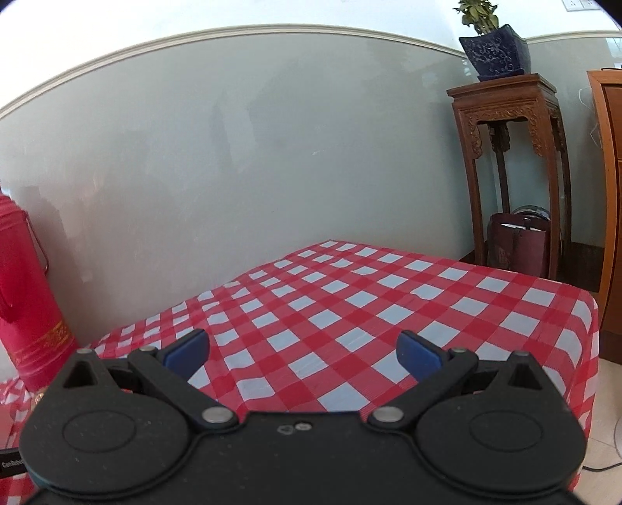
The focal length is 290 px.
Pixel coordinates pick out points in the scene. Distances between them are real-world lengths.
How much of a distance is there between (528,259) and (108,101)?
1.097 meters

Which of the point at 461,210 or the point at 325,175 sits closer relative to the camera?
the point at 325,175

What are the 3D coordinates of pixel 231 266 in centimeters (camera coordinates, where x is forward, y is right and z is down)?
(57.7, -14.8, 0.6)

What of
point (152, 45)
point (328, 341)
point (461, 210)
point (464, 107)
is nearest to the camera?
point (328, 341)

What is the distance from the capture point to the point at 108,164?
43.4 cm

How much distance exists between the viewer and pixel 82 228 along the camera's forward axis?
16.85 inches

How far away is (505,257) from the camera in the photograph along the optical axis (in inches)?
27.95

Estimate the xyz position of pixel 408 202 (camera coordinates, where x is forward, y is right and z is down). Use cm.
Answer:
(77.2, 29.6, -17.4)

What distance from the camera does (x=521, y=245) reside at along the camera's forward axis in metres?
0.651

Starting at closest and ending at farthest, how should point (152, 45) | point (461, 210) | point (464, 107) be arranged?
point (152, 45) → point (464, 107) → point (461, 210)

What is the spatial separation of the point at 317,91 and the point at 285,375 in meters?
0.621

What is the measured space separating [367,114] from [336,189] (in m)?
0.233

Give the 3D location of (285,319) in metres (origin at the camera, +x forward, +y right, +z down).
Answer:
(0.364, -0.024, 0.071)

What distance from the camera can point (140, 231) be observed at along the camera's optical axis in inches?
19.09

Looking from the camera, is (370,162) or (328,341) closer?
(328,341)

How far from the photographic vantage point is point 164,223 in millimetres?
505

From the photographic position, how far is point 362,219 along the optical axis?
27.83 inches

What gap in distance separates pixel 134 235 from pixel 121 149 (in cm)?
17.2

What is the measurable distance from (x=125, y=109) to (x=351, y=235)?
0.589 m

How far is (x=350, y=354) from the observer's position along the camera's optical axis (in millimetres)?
262

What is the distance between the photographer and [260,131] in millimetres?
561

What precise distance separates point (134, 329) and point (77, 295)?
0.147 meters

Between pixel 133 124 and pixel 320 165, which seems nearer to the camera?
pixel 133 124
